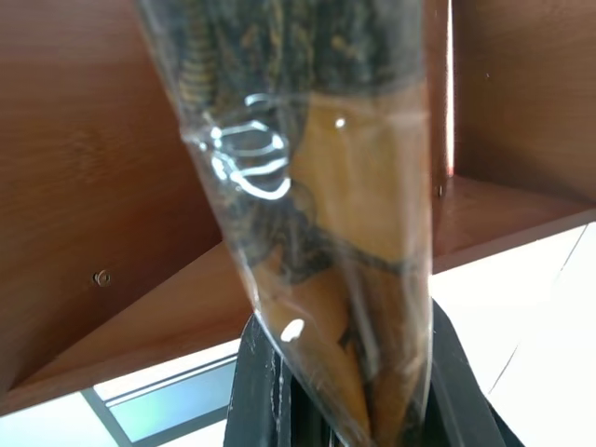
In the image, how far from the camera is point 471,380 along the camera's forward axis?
67mm

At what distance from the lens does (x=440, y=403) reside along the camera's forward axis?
63 mm

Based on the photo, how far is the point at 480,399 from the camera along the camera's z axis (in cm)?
6.3

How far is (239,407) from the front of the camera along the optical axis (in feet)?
0.199

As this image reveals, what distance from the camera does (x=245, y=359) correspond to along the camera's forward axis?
0.226 ft

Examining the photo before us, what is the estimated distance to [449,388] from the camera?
2.55 inches

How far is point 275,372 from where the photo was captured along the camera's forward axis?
0.067 metres
